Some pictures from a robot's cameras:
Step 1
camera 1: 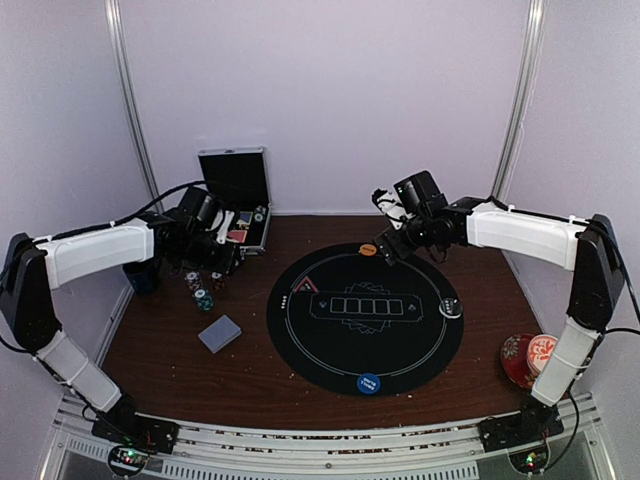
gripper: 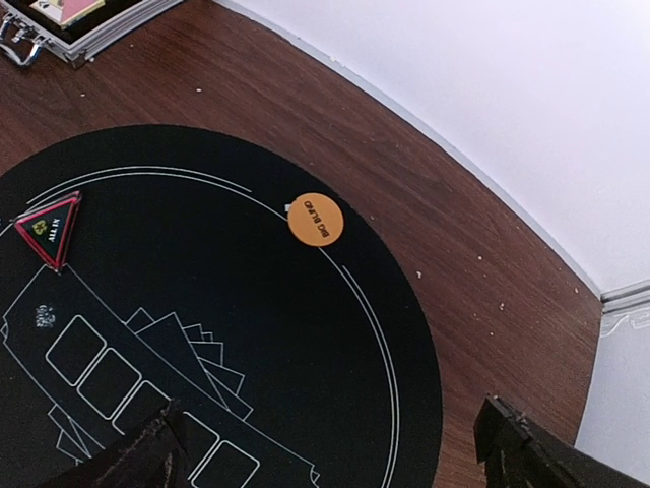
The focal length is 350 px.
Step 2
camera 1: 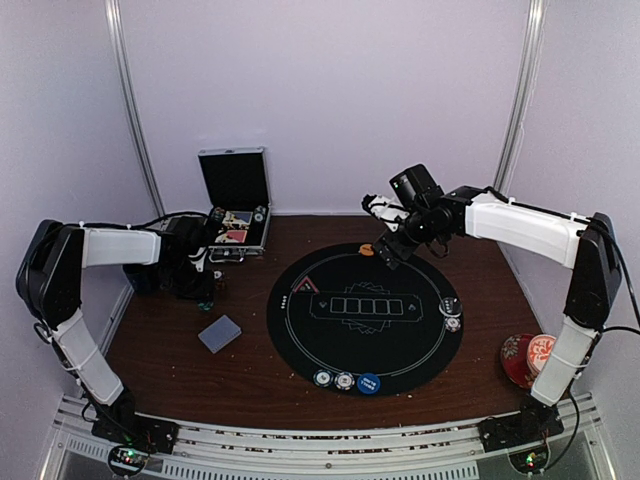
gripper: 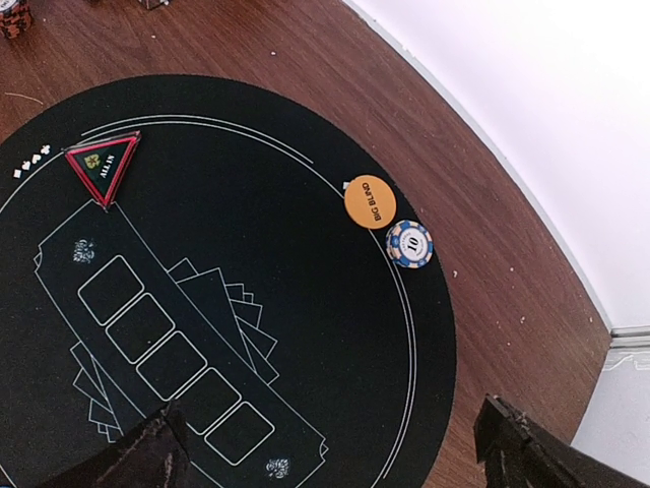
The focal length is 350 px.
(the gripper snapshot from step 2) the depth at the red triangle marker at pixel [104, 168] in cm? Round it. about 22 cm
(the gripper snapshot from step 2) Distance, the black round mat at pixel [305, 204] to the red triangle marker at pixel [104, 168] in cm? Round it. about 17 cm
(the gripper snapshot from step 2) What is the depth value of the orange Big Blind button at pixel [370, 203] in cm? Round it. about 30 cm
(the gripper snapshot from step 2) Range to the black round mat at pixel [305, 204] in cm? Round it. about 28 cm
